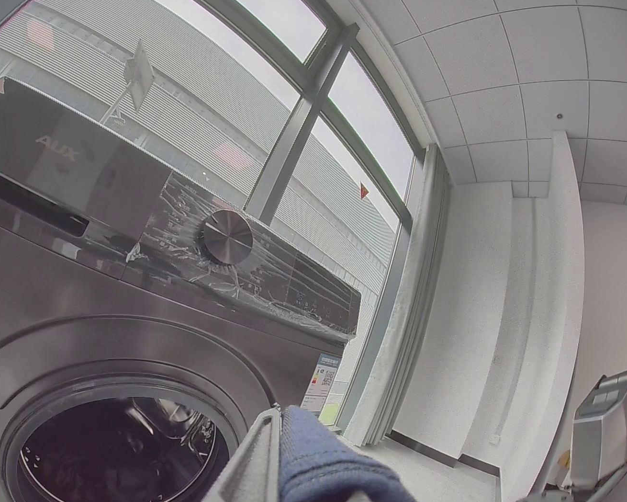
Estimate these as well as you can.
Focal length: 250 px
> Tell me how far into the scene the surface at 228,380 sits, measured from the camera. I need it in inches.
10.7
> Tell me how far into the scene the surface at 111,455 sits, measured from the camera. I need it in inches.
10.3
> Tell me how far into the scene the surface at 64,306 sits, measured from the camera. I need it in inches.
5.8
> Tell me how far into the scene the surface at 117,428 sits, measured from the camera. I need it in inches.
13.0
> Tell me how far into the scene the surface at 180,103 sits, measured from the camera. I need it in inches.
36.2
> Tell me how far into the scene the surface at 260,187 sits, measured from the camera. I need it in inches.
45.8
